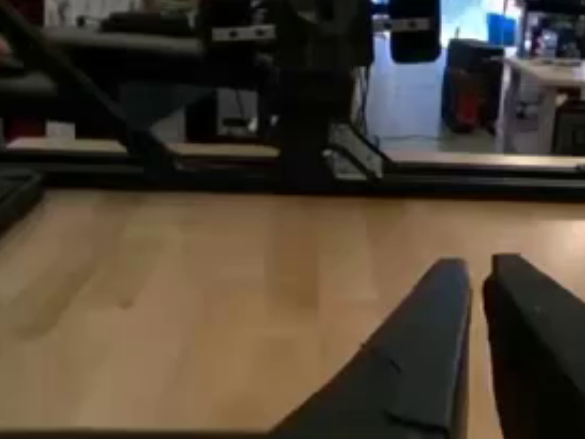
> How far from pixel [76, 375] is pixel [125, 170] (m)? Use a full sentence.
Going straight from pixel [125, 170] to pixel [76, 375] covers 0.347 m.
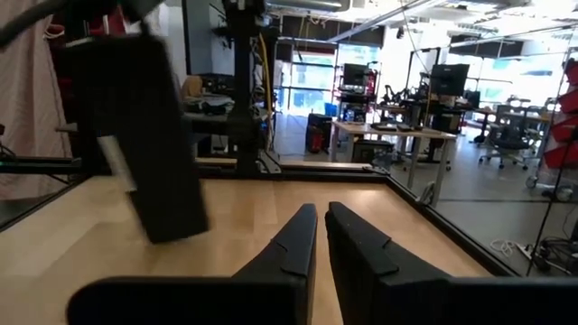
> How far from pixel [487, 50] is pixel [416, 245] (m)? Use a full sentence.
Going straight from pixel [416, 245] to pixel [487, 50] covers 6.375 m.
